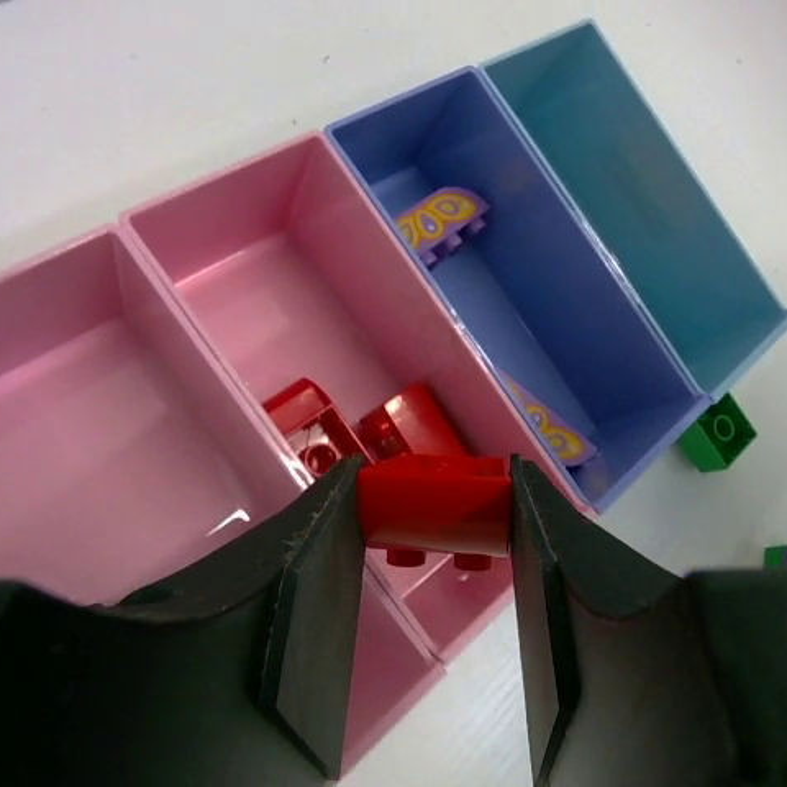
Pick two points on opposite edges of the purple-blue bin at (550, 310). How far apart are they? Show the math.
Real size ≈ 16.7 cm
Edges: (398, 97), (652, 460)
Size in pixels = √((652 − 398)² + (460 − 97)²) = 443 px
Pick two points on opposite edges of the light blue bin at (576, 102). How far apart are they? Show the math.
Real size ≈ 17.1 cm
Edges: (535, 44), (755, 360)
Size in pixels = √((755 − 535)² + (360 − 44)²) = 385 px
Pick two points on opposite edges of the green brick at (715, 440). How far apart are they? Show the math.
Real size ≈ 3.7 cm
Edges: (693, 463), (742, 413)
Size in pixels = √((742 − 693)² + (463 − 413)²) = 70 px
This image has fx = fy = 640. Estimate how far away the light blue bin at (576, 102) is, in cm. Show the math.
Depth = focal length × real size ÷ size in pixels = 640 × 17.1 ÷ 385 = 28.4 cm
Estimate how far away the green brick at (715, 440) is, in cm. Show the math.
Depth = focal length × real size ÷ size in pixels = 640 × 3.7 ÷ 70 = 33.8 cm
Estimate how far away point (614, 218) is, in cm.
34.0
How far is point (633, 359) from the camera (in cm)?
27.6
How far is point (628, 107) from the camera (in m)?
0.298
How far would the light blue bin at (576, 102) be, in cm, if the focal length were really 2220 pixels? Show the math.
Depth = focal length × real size ÷ size in pixels = 2220 × 17.1 ÷ 385 = 98.6 cm
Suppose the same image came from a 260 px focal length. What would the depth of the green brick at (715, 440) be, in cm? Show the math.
Depth = focal length × real size ÷ size in pixels = 260 × 3.7 ÷ 70 = 13.7 cm
